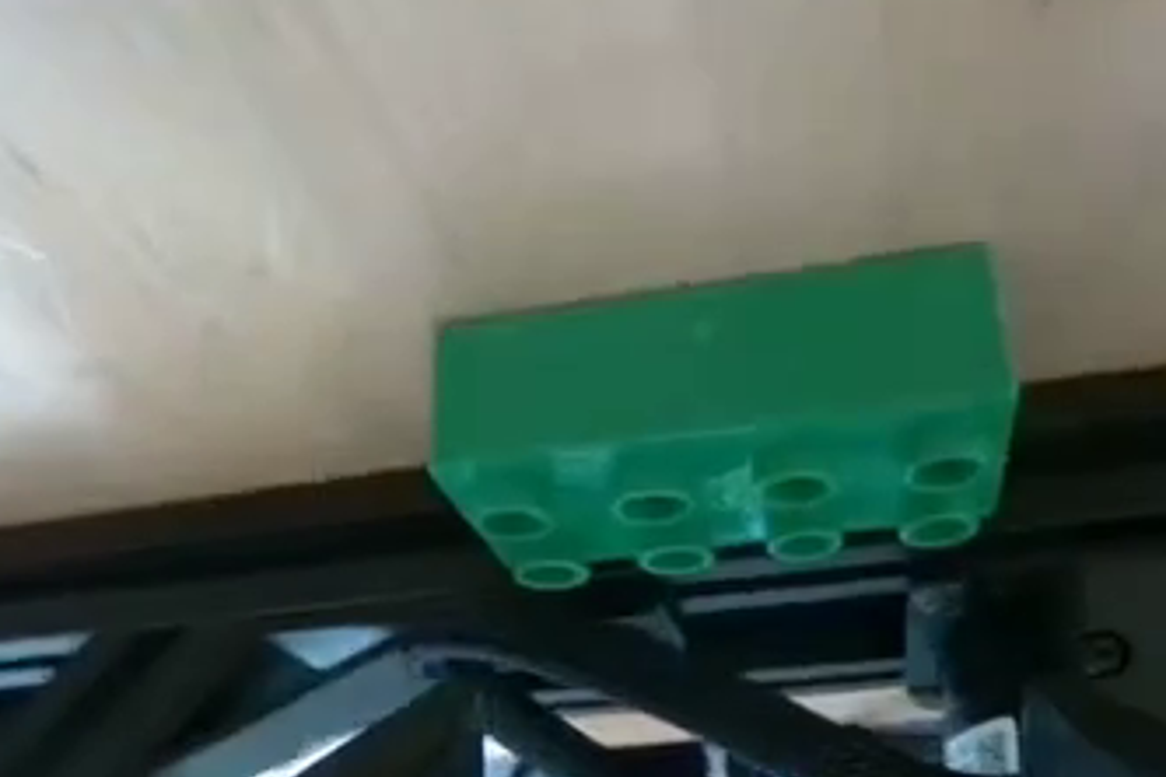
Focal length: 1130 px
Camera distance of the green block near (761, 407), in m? 0.118 metres
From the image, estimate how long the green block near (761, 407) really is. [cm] 6.2 centimetres
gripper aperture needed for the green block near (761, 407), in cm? 3.0 centimetres
